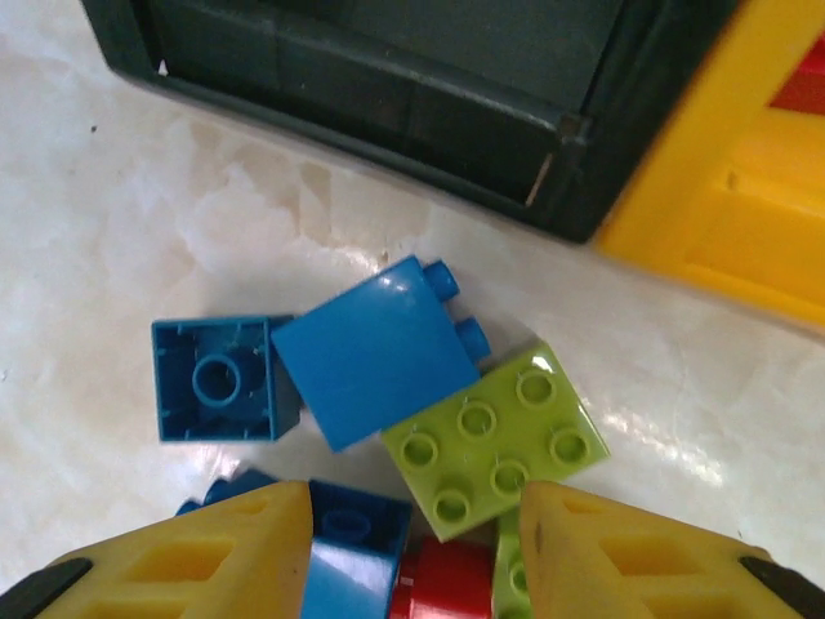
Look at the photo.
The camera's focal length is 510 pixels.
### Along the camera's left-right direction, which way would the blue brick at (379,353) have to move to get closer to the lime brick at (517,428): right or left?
Right

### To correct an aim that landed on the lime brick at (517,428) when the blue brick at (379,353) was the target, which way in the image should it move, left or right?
Left

